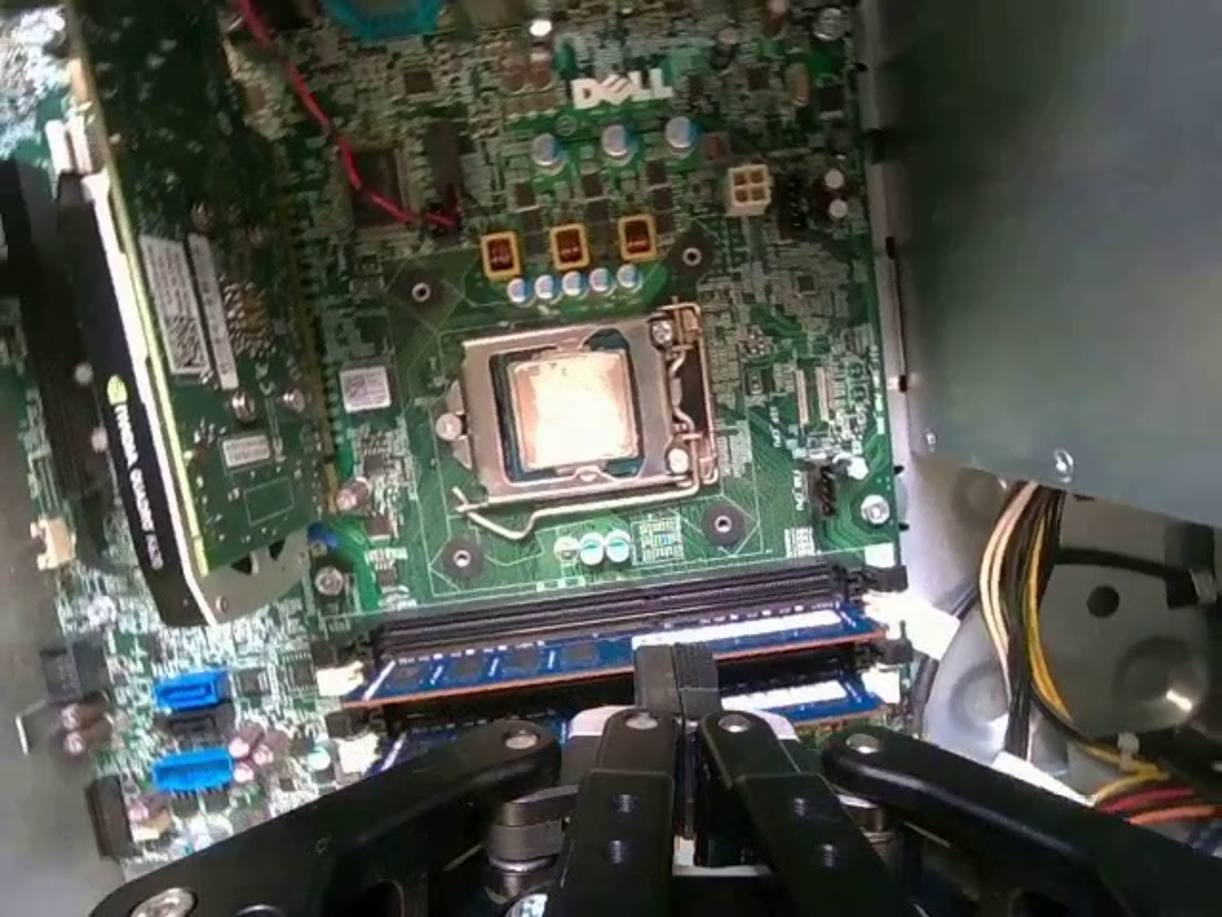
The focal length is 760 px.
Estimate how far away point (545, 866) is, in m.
0.109
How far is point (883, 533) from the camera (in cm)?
21.7
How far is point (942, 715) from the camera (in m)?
0.233
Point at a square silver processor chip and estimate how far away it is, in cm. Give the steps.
Pixel: (575, 421)
Edges: (514, 416), (630, 402)
Size in the image = sqrt((630 - 514)^2 + (416 - 402)^2) = 117 px
True size ≈ 3.2 cm
Depth = focal length * true size / size in the image = 760 * 3.2 / 117 = 20.8 cm
